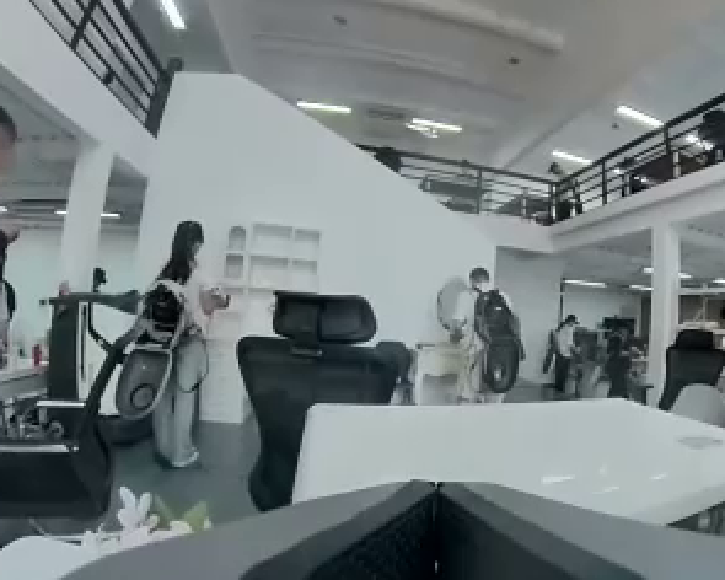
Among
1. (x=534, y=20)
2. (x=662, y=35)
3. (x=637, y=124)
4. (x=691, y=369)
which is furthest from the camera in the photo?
(x=637, y=124)

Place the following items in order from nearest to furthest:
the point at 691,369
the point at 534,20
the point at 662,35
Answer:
the point at 691,369 < the point at 662,35 < the point at 534,20

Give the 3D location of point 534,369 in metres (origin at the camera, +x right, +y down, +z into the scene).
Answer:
(3.296, 1.572, 6.550)

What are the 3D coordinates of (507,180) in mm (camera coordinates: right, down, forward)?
(2657, -2084, 6406)

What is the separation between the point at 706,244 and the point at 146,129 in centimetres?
735.3

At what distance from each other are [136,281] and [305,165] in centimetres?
221.0

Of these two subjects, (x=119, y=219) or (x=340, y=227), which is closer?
(x=340, y=227)

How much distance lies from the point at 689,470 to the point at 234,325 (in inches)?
153.42

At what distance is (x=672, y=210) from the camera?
3235mm

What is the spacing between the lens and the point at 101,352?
2548 millimetres

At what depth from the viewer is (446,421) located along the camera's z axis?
361mm

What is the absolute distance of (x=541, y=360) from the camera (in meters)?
6.578

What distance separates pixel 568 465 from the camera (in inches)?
9.40

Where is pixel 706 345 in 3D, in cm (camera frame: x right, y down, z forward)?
(270.5, 44.4, 215.0)

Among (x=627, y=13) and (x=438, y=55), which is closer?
(x=627, y=13)

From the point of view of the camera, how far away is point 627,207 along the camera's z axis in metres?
3.905

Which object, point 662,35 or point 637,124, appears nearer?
point 662,35

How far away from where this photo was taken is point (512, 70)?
6.127m

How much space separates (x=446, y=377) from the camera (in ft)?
12.121

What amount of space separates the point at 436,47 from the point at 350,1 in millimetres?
1745

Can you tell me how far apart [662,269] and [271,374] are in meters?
4.324

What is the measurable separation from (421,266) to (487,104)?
206.94 inches

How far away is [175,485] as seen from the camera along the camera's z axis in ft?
7.170
